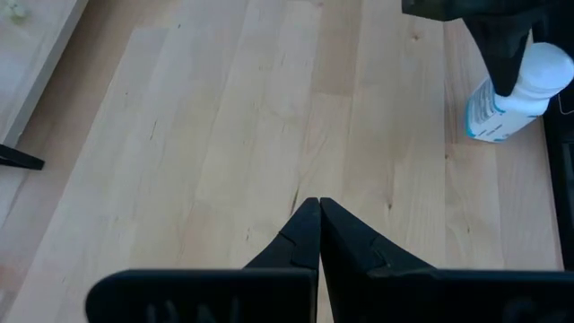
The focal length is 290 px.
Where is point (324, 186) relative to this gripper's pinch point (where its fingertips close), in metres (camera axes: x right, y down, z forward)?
(0.023, 0.002, 0.171)

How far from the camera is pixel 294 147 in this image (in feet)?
0.973

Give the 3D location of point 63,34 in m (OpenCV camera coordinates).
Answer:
(-0.248, -0.142, 0.315)

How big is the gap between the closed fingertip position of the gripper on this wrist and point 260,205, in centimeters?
17.2

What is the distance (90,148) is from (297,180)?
0.734 feet

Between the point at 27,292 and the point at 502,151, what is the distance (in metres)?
0.464

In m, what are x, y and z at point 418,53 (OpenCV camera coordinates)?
(0.149, -0.128, 0.333)

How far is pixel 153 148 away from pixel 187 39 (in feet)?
0.488

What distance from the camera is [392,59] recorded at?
332 mm

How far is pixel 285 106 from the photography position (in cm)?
31.5

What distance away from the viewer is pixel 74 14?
1.075ft

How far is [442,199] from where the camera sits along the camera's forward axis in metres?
0.271

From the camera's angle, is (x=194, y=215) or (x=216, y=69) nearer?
(x=194, y=215)

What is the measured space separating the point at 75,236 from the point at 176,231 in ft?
0.319

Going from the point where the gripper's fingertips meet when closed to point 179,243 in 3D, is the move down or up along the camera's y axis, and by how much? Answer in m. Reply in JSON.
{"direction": "down", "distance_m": 0.054}

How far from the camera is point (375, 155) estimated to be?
0.950ft

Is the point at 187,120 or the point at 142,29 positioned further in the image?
the point at 142,29

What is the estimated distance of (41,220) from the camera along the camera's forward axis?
0.919 ft

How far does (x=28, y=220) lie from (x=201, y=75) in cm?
22.6

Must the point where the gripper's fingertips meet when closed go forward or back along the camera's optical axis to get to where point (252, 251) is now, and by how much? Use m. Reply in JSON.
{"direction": "forward", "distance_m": 0.151}

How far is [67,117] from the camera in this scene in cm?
32.2

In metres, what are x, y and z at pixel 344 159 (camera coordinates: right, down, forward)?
(0.055, -0.005, 0.290)

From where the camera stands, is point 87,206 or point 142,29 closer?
point 87,206

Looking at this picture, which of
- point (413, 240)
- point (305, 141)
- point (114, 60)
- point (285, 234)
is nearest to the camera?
point (285, 234)

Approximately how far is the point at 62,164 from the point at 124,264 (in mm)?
133

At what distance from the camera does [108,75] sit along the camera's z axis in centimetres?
34.2

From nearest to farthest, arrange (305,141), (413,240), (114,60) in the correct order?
1. (413,240)
2. (305,141)
3. (114,60)
